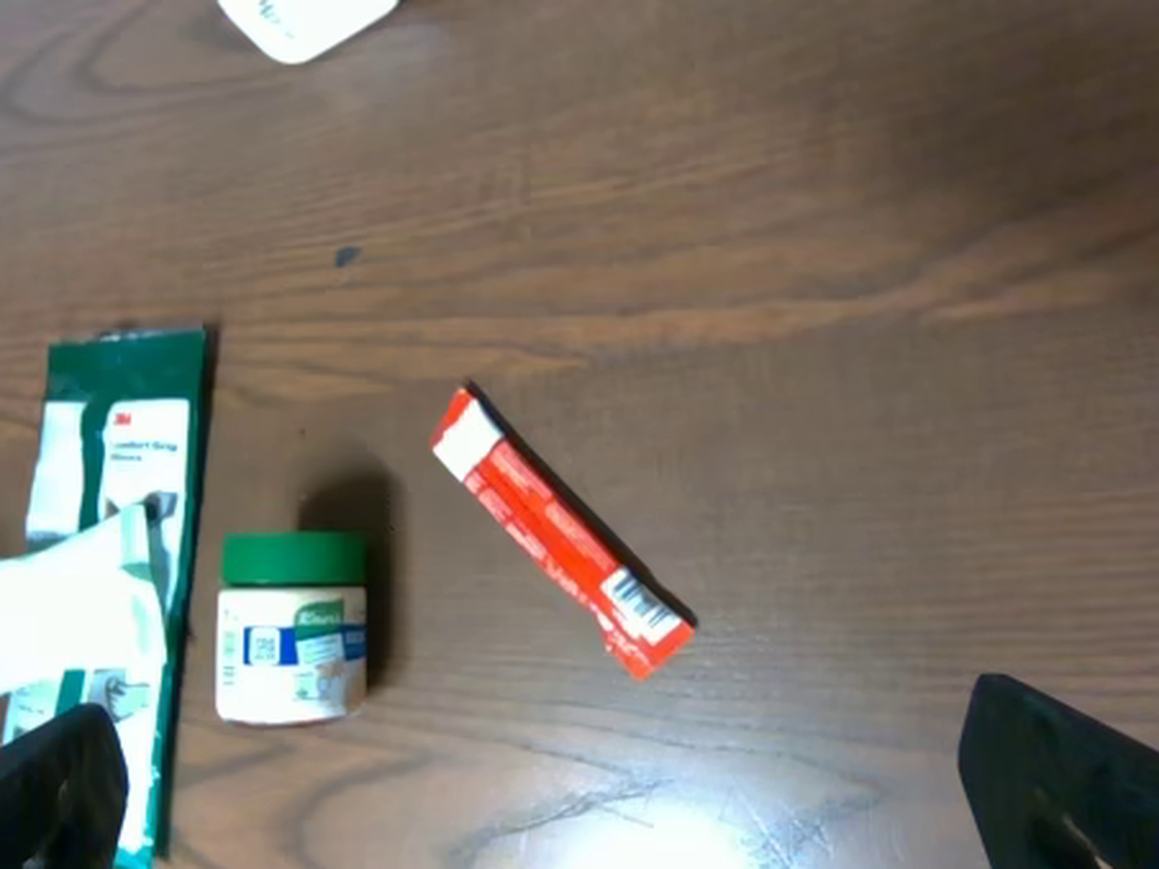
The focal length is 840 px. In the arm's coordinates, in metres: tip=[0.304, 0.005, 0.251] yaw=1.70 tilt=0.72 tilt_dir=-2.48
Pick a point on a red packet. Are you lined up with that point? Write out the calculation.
Red packet: pixel (647, 629)
Spot straight below the gripper: (792, 650)
Gap right in the picture ~ -0.056 m
Gap up in the picture ~ 0.008 m
Picture right, in the arm's axes = (cos(yaw), sin(yaw)) = (cos(1.70), sin(1.70)) = (-0.129, 0.992)
Picture up, in the arm's axes = (-sin(yaw), cos(yaw)) = (-0.992, -0.129)
Move = gap right * picture right + gap up * picture up = -0.056 * (-0.129, 0.992) + 0.008 * (-0.992, -0.129) = (-0.001, -0.057) m
Target = tip + move = (0.304, 0.005) + (-0.001, -0.057) = (0.303, -0.052) m
Length of the move = sqrt((-0.001)**2 + (-0.057)**2) = 0.057 m
Lined up (within 0.02 m)? 0.057 >= 0.02, so no
